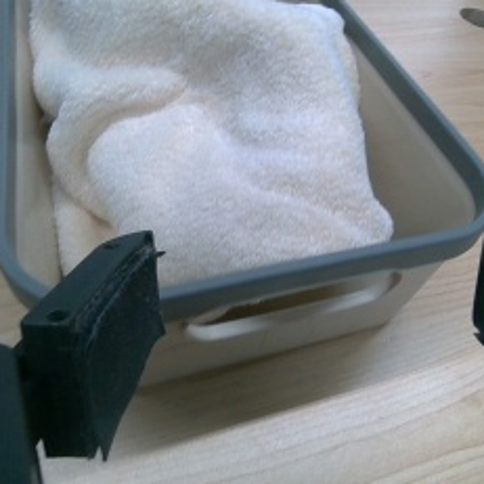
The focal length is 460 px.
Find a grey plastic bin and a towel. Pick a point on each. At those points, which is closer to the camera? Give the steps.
Grey plastic bin: pixel (252, 327), depth ≈ 17.7 cm
Towel: pixel (198, 86), depth ≈ 21.1 cm
Depths: 17.7 < 21.1
Closer to the camera: grey plastic bin
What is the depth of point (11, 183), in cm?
16.3
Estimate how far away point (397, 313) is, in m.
0.240
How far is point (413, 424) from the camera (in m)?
0.216
